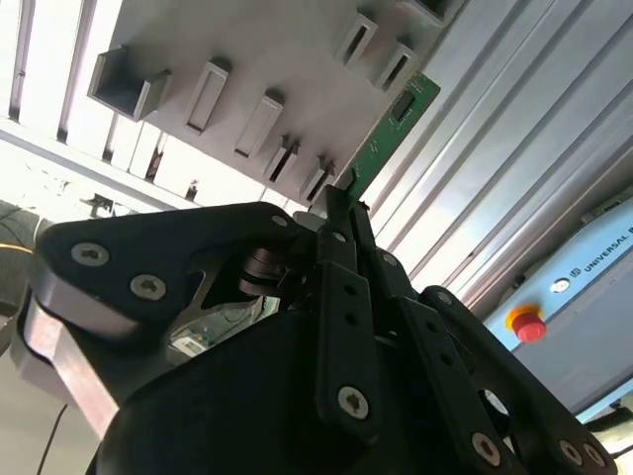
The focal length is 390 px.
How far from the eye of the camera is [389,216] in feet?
1.249

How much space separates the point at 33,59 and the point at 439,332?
0.368 metres

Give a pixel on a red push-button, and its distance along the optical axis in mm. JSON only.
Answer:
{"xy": [524, 322], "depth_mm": 379}

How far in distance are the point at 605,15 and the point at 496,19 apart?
0.080 metres

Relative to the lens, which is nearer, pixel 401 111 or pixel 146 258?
pixel 146 258

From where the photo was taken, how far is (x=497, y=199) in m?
0.368

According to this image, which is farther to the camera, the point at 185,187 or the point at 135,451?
the point at 185,187

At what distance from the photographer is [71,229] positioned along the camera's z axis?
7.8 cm

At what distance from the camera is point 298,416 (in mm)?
67

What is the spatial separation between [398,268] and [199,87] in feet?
0.786

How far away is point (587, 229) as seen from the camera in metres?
0.347

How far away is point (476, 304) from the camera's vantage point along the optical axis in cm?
43.8

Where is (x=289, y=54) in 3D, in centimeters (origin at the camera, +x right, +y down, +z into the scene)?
(-2.0, -13.7, 29.7)

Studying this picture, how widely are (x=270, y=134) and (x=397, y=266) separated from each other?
0.229m

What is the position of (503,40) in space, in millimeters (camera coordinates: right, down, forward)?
(144, -148, 296)

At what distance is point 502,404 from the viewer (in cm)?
10.0

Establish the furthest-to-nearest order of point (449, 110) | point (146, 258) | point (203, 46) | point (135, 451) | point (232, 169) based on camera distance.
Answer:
point (232, 169)
point (449, 110)
point (203, 46)
point (146, 258)
point (135, 451)

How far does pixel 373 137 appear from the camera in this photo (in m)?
0.163
